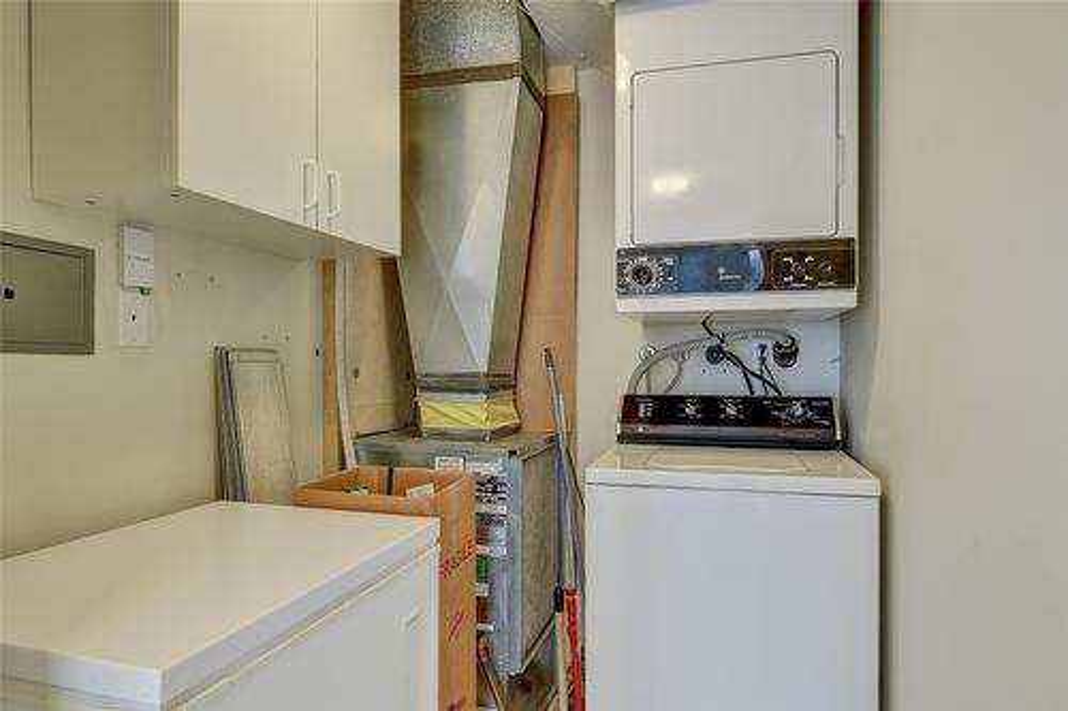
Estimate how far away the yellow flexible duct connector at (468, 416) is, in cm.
211.5
